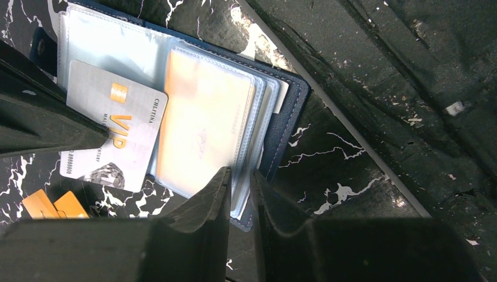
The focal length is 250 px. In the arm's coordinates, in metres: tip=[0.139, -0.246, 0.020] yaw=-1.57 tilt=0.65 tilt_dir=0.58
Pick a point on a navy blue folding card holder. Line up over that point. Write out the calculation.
Navy blue folding card holder: pixel (288, 111)
Going straight down, the gripper lands at: (240, 172)
Gap right in the image ≈ 0.026 m
Gap up in the image ≈ 0.038 m
Image right, in the arm's axes = (cos(yaw), sin(yaw)) = (cos(-1.57), sin(-1.57)) = (0.001, -1.000)
Image up, in the arm's axes = (-sin(yaw), cos(yaw)) = (1.000, 0.001)
Move = gap right * image right + gap up * image up = 0.026 * (0.001, -1.000) + 0.038 * (1.000, 0.001) = (0.038, -0.026) m
Goal = tip + move = (0.139, -0.246) + (0.038, -0.026) = (0.177, -0.272) m
Distance to move = sqrt(0.038^2 + (-0.026)^2) = 0.046 m
Already lined up (within 0.02 m)? 0.046 >= 0.02, so no
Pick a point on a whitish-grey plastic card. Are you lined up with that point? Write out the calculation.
Whitish-grey plastic card: pixel (126, 123)
Going straight down, the gripper lands at: (240, 172)
Gap right in the image ≈ -0.071 m
Gap up in the image ≈ 0.026 m
Image right, in the arm's axes = (cos(yaw), sin(yaw)) = (cos(-1.57), sin(-1.57)) = (0.001, -1.000)
Image up, in the arm's axes = (-sin(yaw), cos(yaw)) = (1.000, 0.001)
Move = gap right * image right + gap up * image up = -0.071 * (0.001, -1.000) + 0.026 * (1.000, 0.001) = (0.026, 0.071) m
Goal = tip + move = (0.139, -0.246) + (0.026, 0.071) = (0.165, -0.175) m
Distance to move = sqrt(0.026^2 + 0.071^2) = 0.076 m
Lined up (within 0.02 m)? 0.076 >= 0.02, so no
